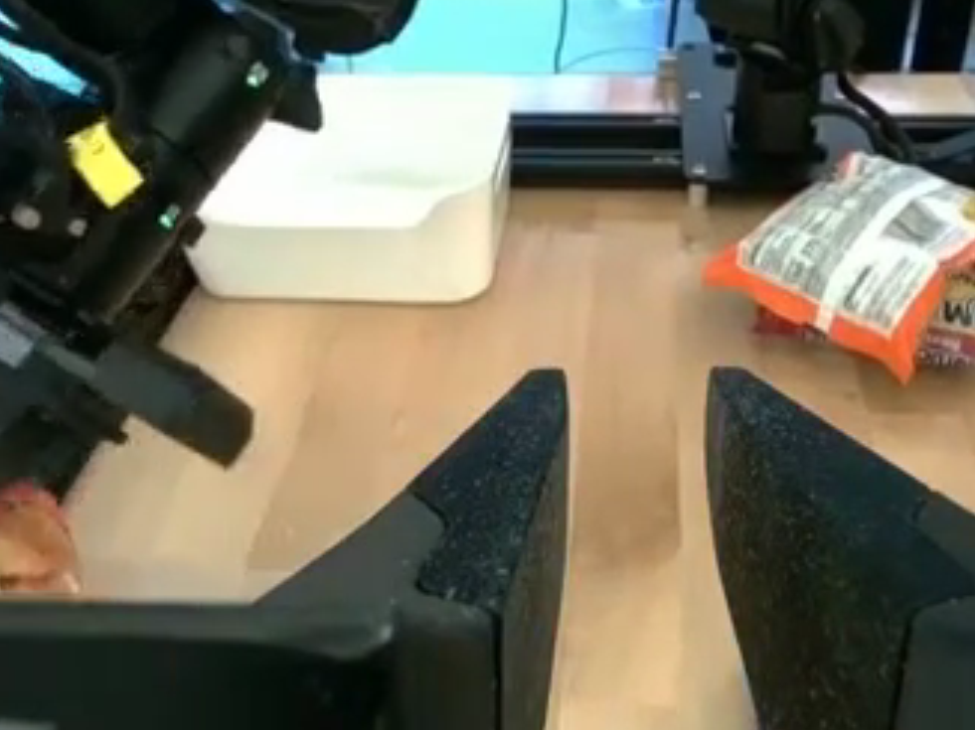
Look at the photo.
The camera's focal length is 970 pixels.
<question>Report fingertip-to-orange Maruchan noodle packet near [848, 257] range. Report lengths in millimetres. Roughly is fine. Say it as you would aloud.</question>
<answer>Four hundred millimetres.</answer>
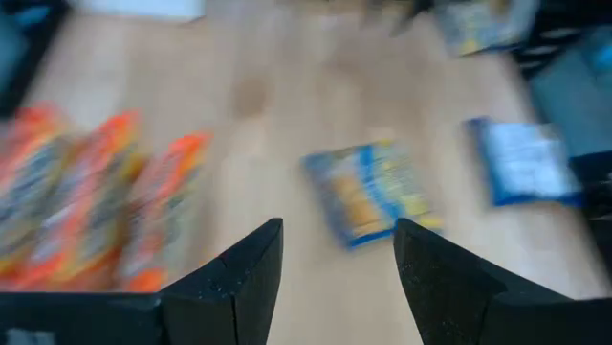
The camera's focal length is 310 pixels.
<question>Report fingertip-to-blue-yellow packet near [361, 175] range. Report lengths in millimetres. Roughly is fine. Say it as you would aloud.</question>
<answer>Two hundred ninety-three millimetres.</answer>
